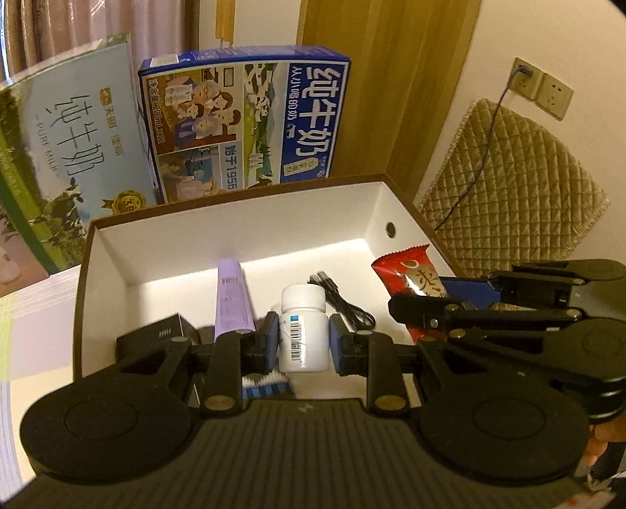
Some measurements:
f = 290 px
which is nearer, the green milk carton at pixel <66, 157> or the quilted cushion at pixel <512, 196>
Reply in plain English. Of the quilted cushion at pixel <512, 196> and the green milk carton at pixel <66, 157>, the one nearer the lens is the green milk carton.
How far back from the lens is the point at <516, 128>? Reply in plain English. In this image, the depth of the point at <516, 128> is roughly 50.5 cm.
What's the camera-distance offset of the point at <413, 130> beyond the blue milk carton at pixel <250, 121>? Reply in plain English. Taking the blue milk carton at pixel <250, 121> as the reference, the point at <413, 130> is farther away by 32.7 cm.
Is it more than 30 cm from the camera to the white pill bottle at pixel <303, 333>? no
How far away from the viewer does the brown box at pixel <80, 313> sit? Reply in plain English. Judging by eye, the brown box at pixel <80, 313> is 18.2 cm from the camera.
